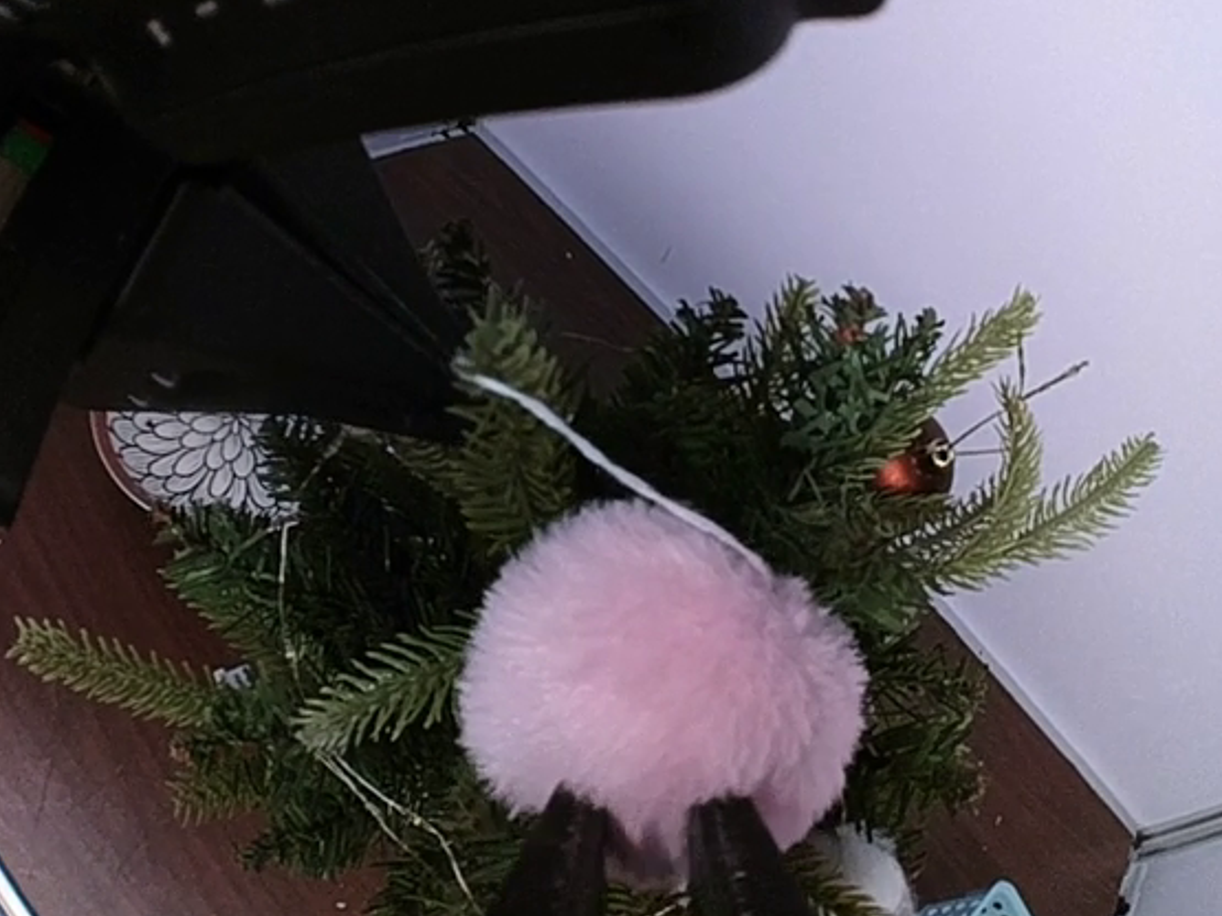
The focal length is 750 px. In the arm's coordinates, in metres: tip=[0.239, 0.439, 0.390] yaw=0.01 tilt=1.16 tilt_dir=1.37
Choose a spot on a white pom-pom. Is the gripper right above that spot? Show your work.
White pom-pom: at (870, 870)
Going straight down, the gripper lands at: (647, 810)
Error right in the image ≈ 0.066 m
Error up in the image ≈ -0.008 m
Image right, in the arm's axes = (cos(yaw), sin(yaw)) = (cos(0.01), sin(0.01)) = (1.000, 0.010)
Image up, in the arm's axes = (-sin(yaw), cos(yaw)) = (-0.010, 1.000)
Move = error right × image right + error up × image up = 0.066 × (1.000, 0.010) + (-0.008) × (-0.010, 1.000) = (0.066, -0.007) m
Target = tip + move = (0.239, 0.439) + (0.066, -0.007) = (0.305, 0.432) m
Distance to move = √(0.066² + (-0.007)²) = 0.066 m
Lined up (within 0.02 m)? 0.066 ≥ 0.02, so no
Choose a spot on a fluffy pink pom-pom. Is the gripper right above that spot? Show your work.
Fluffy pink pom-pom: at (657, 681)
Going straight down, the gripper lands at: (647, 810)
Error right in the image ≈ -0.007 m
Error up in the image ≈ 0.013 m
Image right, in the arm's axes = (cos(yaw), sin(yaw)) = (cos(0.01), sin(0.01)) = (1.000, 0.010)
Image up, in the arm's axes = (-sin(yaw), cos(yaw)) = (-0.010, 1.000)
Move = error right × image right + error up × image up = -0.007 × (1.000, 0.010) + 0.013 × (-0.010, 1.000) = (-0.007, 0.013) m
Target = tip + move = (0.239, 0.439) + (-0.007, 0.013) = (0.232, 0.452) m
Distance to move = √((-0.007)² + 0.013²) = 0.015 m
Lined up (within 0.02 m)? 0.015 < 0.02, so yes
